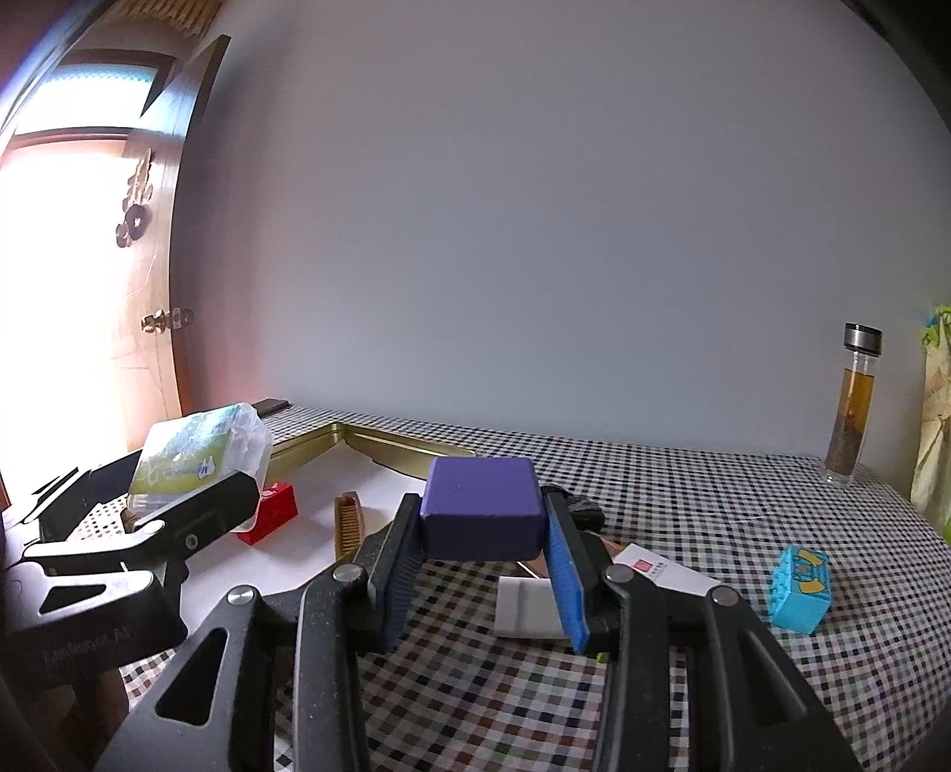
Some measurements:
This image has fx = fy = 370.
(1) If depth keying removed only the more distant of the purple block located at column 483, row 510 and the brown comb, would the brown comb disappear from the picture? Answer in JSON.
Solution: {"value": "yes"}
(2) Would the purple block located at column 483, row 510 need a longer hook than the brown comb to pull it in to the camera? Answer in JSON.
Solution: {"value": "no"}
